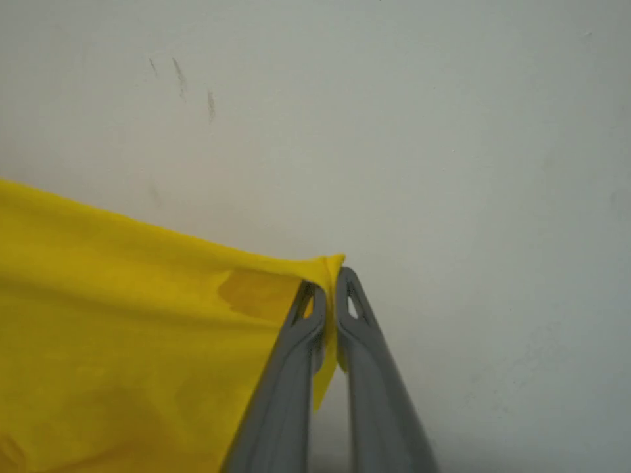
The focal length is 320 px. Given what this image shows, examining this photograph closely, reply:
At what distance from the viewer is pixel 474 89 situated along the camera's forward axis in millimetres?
167

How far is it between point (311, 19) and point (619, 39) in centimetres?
15.8

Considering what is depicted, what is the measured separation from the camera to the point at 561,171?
183 mm

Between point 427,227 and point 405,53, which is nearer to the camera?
point 405,53

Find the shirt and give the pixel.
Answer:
(77, 309)

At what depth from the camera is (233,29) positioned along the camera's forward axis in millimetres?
164

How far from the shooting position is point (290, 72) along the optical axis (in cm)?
17.2

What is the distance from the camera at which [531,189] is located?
189 mm

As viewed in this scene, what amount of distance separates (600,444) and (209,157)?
446mm

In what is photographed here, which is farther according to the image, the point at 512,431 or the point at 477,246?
the point at 512,431

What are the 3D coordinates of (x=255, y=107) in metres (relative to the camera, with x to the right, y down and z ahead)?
(-0.033, -0.072, 0.181)

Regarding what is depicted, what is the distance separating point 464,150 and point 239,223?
14.5cm

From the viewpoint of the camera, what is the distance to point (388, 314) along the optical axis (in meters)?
0.240

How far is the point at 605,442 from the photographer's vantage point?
0.977 feet

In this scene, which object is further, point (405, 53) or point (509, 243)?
point (509, 243)

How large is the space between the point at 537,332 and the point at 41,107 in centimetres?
36.6

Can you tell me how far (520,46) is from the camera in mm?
156

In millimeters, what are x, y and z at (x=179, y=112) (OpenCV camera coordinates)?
(-76, -70, 185)
